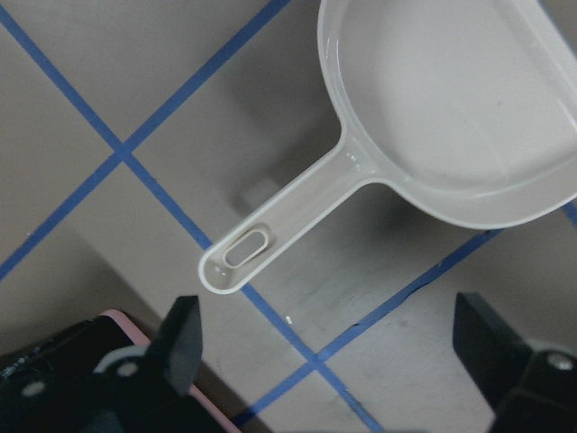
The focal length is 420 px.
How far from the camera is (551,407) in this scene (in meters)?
0.09

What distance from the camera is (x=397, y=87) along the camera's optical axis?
30.5 cm

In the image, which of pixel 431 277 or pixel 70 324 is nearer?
pixel 431 277

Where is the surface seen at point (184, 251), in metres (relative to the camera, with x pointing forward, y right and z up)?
(0.353, -0.092, -0.030)

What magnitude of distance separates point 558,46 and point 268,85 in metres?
0.21

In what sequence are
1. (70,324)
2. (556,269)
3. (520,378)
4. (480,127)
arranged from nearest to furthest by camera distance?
(520,378), (480,127), (556,269), (70,324)

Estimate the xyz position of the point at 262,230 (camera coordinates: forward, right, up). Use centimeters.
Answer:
(30.1, -2.1, -1.1)

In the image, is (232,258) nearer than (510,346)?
No

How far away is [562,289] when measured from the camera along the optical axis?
0.33 meters

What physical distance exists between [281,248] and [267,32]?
17.2cm

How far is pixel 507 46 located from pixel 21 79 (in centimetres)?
38.2

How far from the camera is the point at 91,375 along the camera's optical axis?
109 mm

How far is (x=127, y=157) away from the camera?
348 millimetres

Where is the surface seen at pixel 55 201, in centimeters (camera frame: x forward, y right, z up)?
(35.5, -20.2, 1.2)

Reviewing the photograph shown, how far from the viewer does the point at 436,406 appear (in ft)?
1.15

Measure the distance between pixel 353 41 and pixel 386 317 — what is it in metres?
0.22

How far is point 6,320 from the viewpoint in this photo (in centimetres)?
37.0

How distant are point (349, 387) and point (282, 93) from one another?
0.822 ft

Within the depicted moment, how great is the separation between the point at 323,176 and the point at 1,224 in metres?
0.28

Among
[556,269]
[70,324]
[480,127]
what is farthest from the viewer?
[70,324]

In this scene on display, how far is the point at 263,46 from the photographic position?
331mm

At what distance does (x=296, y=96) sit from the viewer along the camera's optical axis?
33.3cm

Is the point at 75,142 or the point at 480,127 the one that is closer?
the point at 480,127
